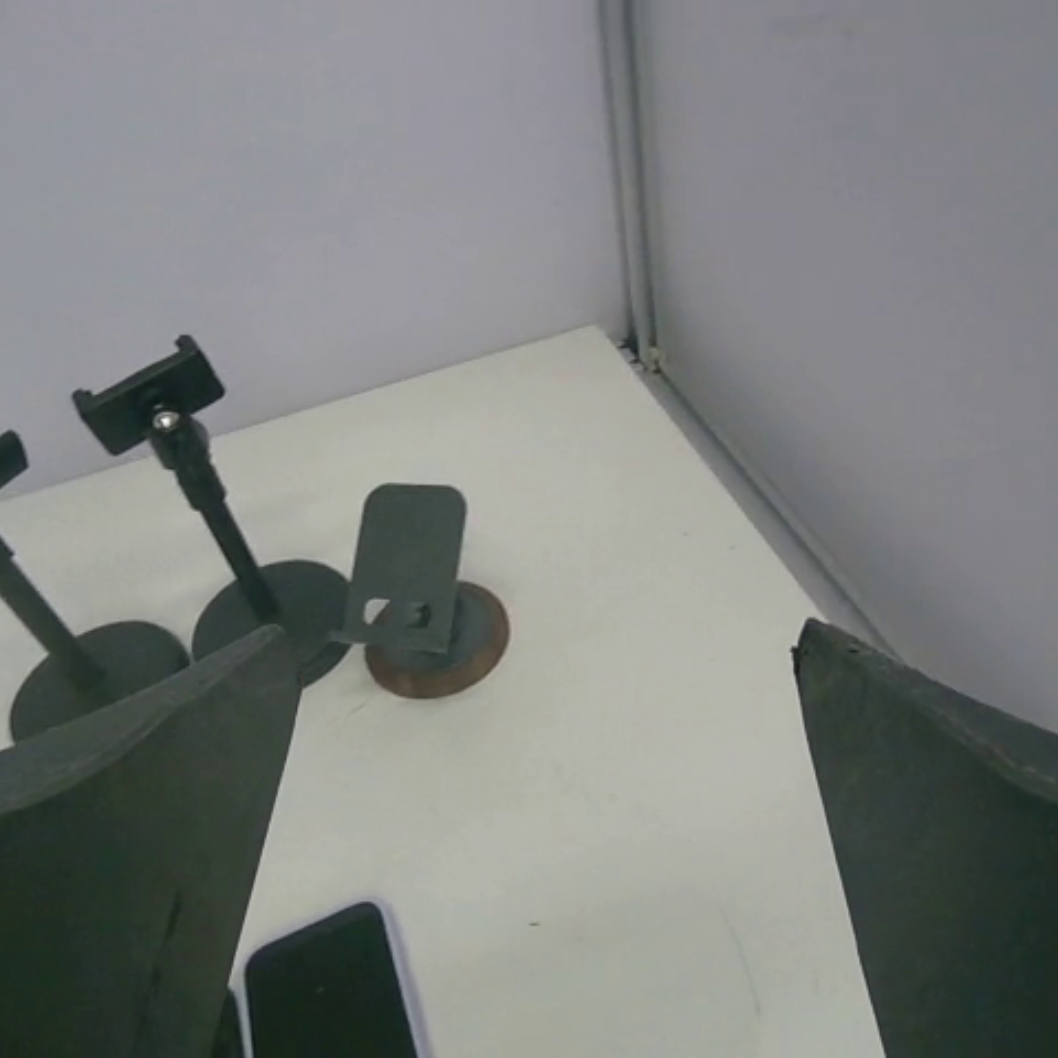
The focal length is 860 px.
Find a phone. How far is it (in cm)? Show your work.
Pixel: (322, 986)
Endpoints: (247, 1005), (399, 978)
Size in pixels = √((399 - 247)² + (1005 - 978)²) = 154 px
Real size ≈ 7.1 cm
Depth = focal length × real size / size in pixels = 860 × 7.1 / 154 = 39.6 cm
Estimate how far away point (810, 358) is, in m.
0.553
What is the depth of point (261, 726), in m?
0.131
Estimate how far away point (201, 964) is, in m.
0.109
